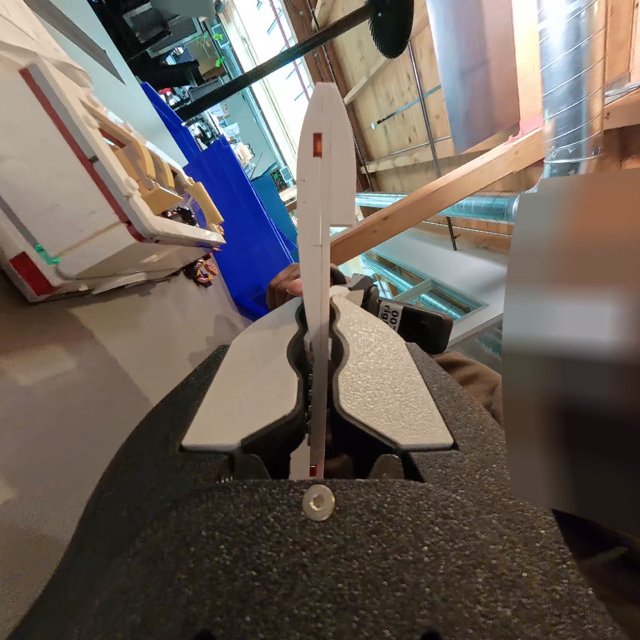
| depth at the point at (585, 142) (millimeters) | 1495 |
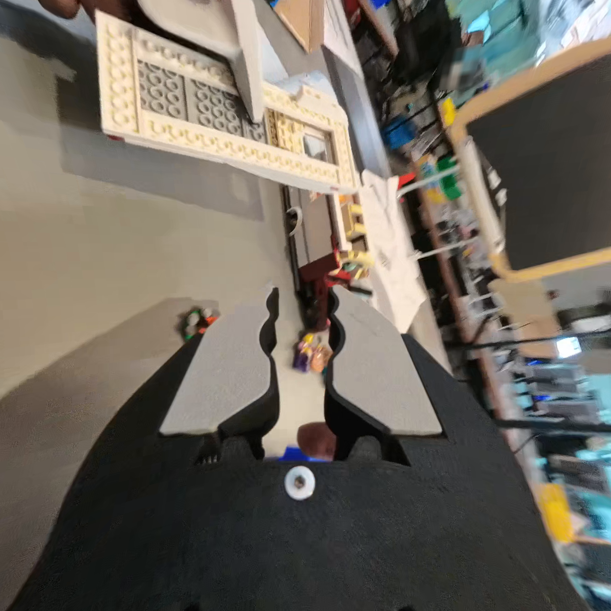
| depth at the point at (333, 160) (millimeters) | 203 |
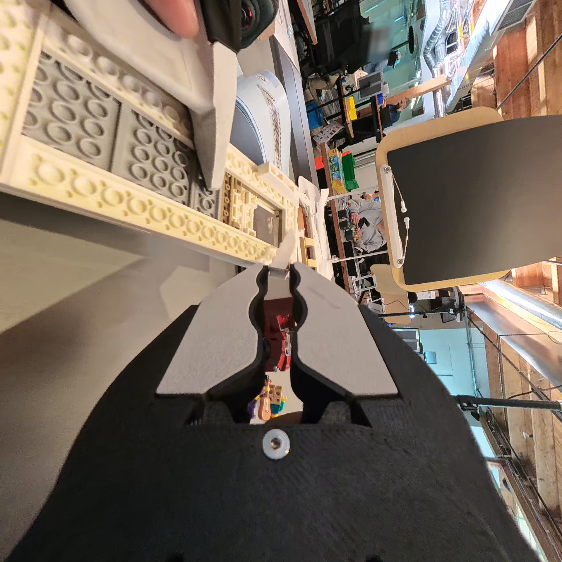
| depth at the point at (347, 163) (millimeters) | 1850 |
